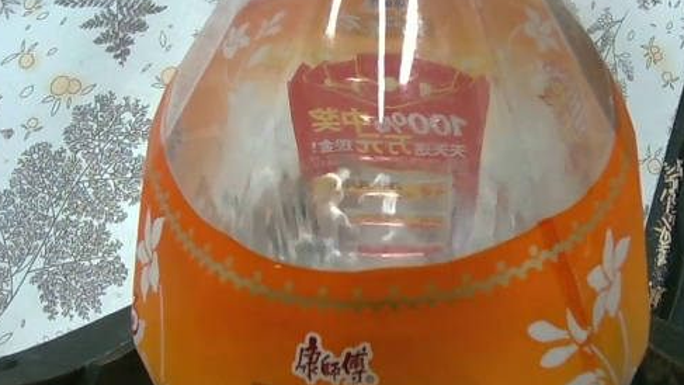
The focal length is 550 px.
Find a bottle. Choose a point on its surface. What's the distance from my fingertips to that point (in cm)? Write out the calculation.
Where the fingertips would meet: pixel (391, 267), depth ≈ 14.9 cm
Bottle: pixel (389, 307), depth ≈ 5.9 cm
Forward = object depth - fingertip depth = 5.9 - 14.9 = -9.0 cm
Right of the fingertips ≈ 0.1 cm
Down from the fingertips ≈ -0.7 cm
Total distance = √(forward² + right² + down²) = √((-9.0)² + 0.1² + (-0.7)²) = 9.0 cm
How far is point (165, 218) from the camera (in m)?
0.069
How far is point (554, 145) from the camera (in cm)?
6.7
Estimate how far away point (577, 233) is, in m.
0.063
